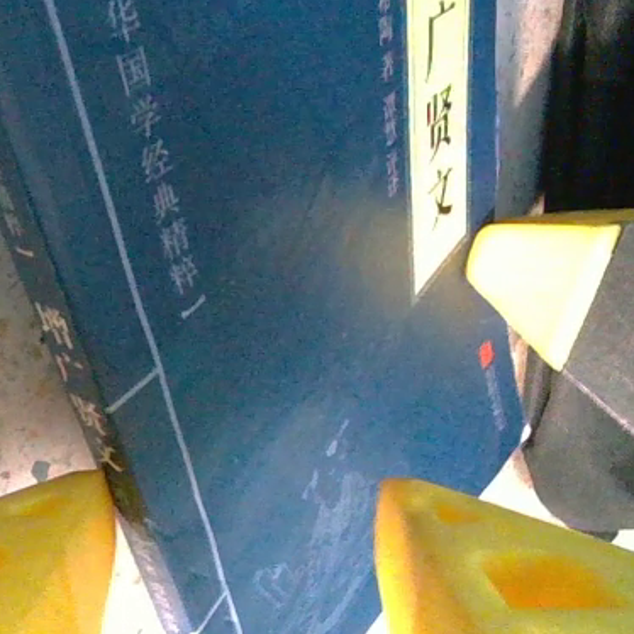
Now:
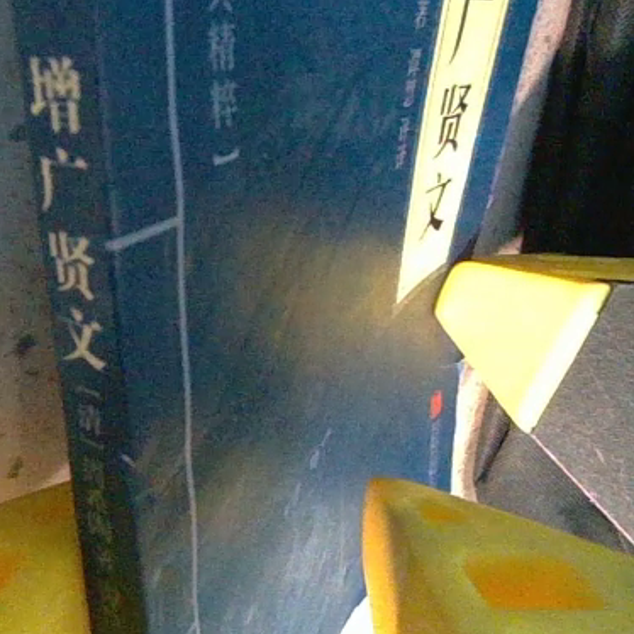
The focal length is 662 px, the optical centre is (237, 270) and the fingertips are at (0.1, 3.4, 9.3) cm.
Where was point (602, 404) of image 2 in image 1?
[625, 335]
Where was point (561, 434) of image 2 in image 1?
[591, 368]
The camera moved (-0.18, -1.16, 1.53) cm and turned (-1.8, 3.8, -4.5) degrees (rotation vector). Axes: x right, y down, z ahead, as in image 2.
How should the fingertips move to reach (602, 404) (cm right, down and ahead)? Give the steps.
In image 1: (625, 335)
Lens distortion: small
With the camera's turn undone = (625, 335) rotated by (1.8, -3.8, 4.5) degrees = (562, 340)
Disparity in y = 340 − 404 = -64 px
Pixels from centre = 340 − 270 = 70 px
Depth = (focal length × move down − pixels from centre × move ahead) ÷ disparity = (662 × (-1.16) − 70 × 1.53) ÷ (-64) = (-767.92 − 107.1) ÷ (-64) = -875.02 ÷ (-64) = 13.7 cm
Right of the camera = (x − centre x) × depth ÷ focal length = (602 − 237) × 13.7 ÷ 662 = 7.6 cm
Down from the camera = (y − centre y) × depth ÷ focal length = (404 − 270) × 13.7 ÷ 662 = 2.8 cm
Offset = (right, down, depth) − fingertips = (7.6, 2.8, 13.7) − (0.1, 3.4, 9.3) = (7.5, -0.6, 4.4) cm
If I closed now, would that point be between the fingertips? no
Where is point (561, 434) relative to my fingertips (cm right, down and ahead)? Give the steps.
In image 1: (591, 368)
Lens distortion: small
With the camera's turn undone = (591, 368) rotated by (1.8, -3.8, 4.5) degrees = (527, 369)
Disparity in y = 369 − 434 = -65 px
Pixels from centre = 369 − 270 = 99 px
Depth = (focal length × move down − pixels from centre × move ahead) ÷ disparity = (662 × (-1.16) − 99 × 1.53) ÷ (-65) = (-767.92 − 151.47) ÷ (-65) = -919.39 ÷ (-65) = 14.1 cm
Right of the camera = (x − centre x) × depth ÷ focal length = (561 − 237) × 14.1 ÷ 662 = 6.9 cm
Down from the camera = (y − centre y) × depth ÷ focal length = (434 − 270) × 14.1 ÷ 662 = 3.5 cm
Offset = (right, down, depth) − fingertips = (6.9, 3.5, 14.1) − (0.1, 3.4, 9.3) = (6.8, 0.1, 4.8) cm
If I closed now, would that point be between the fingertips? no
